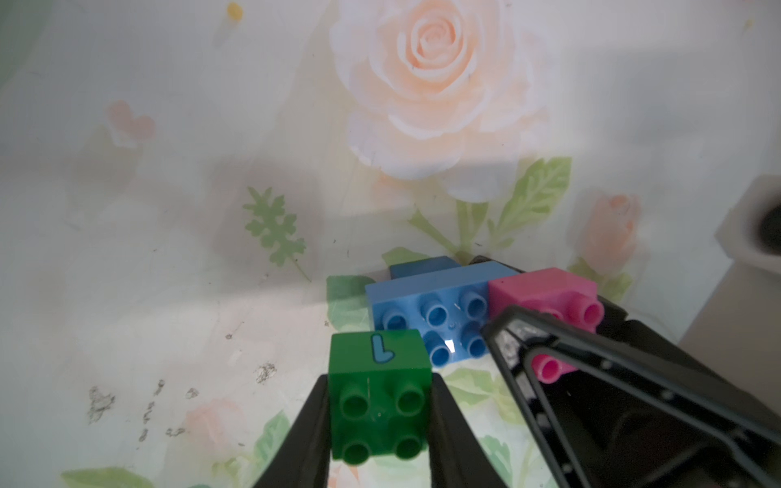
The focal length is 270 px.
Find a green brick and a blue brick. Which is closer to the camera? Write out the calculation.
Green brick: pixel (378, 382), depth ≈ 7.7 cm
Blue brick: pixel (437, 302), depth ≈ 11.1 cm
Depths: 7.7 < 11.1
Closer to the camera: green brick
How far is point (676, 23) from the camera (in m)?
0.167
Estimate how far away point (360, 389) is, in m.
0.076
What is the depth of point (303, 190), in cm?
13.3
